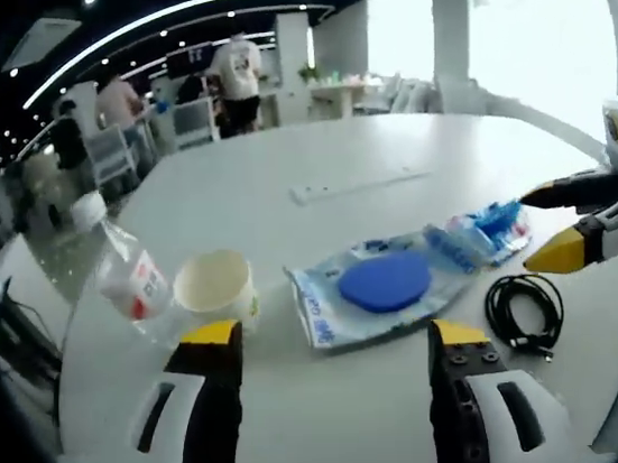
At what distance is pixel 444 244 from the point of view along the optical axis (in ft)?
0.868

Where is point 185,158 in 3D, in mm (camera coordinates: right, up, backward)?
(-450, 255, -749)

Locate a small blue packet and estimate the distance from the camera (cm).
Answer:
[482,233], 25.0 cm

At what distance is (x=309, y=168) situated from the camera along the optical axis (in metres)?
0.529

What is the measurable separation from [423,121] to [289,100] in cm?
222.3

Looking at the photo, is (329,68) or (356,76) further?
(329,68)

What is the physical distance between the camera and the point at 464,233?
280 millimetres

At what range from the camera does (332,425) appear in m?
0.145

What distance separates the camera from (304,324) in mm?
212

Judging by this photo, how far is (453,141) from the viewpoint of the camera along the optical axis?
0.648 m

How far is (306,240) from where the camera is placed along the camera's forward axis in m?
0.333

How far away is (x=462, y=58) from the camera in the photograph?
1.722m

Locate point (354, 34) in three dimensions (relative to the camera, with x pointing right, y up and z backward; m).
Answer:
(0.809, 3.954, -3.499)

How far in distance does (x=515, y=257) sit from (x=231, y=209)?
0.480 m

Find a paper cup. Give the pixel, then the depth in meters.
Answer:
[218,287], 0.218 meters

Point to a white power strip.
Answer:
(356,184)

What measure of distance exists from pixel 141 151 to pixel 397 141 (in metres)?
3.246

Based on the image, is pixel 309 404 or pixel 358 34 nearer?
pixel 309 404

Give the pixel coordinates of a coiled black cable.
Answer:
[525, 311]

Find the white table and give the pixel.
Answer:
(301,408)

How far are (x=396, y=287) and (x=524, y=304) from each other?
17.2cm

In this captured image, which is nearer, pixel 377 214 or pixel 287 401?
pixel 287 401

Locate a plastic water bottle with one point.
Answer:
(121, 266)
